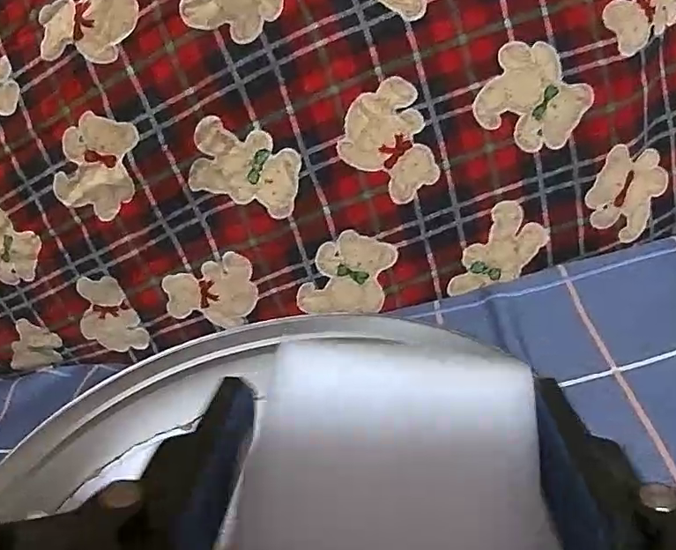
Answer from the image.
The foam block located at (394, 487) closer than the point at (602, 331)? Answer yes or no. yes
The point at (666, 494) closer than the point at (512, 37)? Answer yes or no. yes
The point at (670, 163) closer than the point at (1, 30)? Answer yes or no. no
